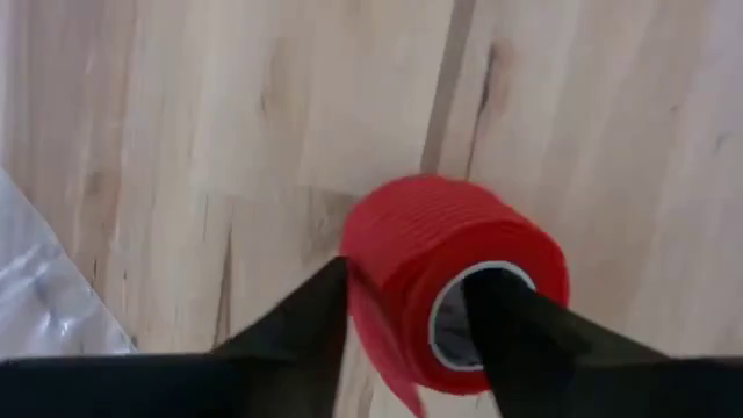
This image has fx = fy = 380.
Work out how far the gripper fingertips are from the bandage at (x=448, y=250). 25 millimetres
